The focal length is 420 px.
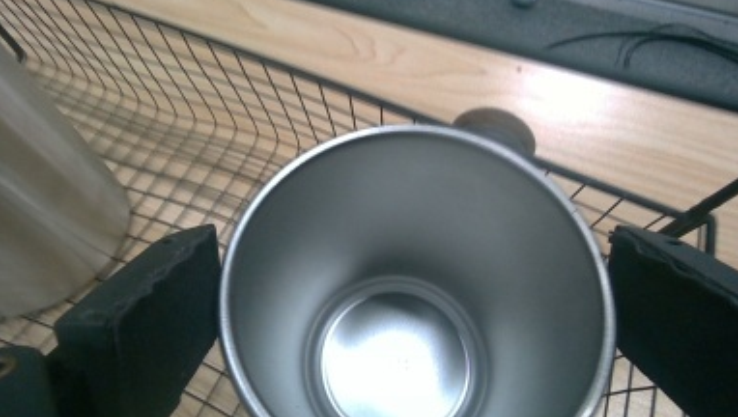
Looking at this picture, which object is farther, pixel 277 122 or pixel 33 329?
pixel 277 122

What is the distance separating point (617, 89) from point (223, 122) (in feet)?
0.806

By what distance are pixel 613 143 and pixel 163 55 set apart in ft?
0.951

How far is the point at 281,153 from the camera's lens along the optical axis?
0.241m

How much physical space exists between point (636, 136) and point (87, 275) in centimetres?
30.0

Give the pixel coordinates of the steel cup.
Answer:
(395, 363)

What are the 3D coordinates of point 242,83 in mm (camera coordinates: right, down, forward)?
(-80, -79, 268)

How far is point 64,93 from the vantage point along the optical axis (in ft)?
0.878

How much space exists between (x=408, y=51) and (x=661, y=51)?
138.8cm

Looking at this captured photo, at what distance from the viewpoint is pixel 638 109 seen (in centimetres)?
25.6

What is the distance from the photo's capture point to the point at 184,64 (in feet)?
0.911

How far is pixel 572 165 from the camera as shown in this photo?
0.234m

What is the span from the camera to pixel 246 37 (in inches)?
11.57

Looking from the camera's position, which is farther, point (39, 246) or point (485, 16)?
point (485, 16)

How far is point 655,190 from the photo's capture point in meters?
0.224

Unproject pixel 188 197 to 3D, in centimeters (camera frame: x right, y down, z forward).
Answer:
(-9.7, -0.6, 22.6)

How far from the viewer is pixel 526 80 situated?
269 millimetres

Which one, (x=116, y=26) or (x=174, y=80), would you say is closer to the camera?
(x=174, y=80)
